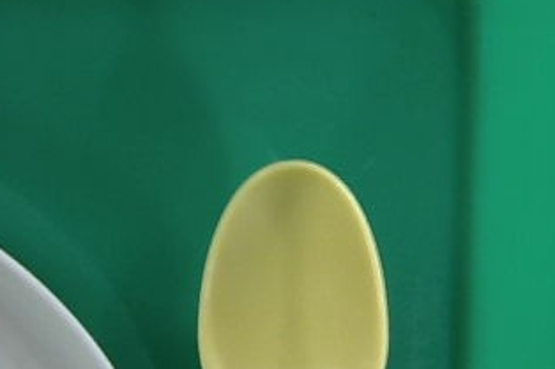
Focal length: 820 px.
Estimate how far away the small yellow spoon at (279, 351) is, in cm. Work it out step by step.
Physical size ≈ 3.4 cm
Opposite edges: (198, 351), (387, 351)
Size in the image = 387 - 198 = 189 px
Depth = focal length * physical size / size in the image = 820 * 3.4 / 189 = 14.8 cm
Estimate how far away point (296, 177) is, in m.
0.152
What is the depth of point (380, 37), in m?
0.184
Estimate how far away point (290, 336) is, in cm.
14.6
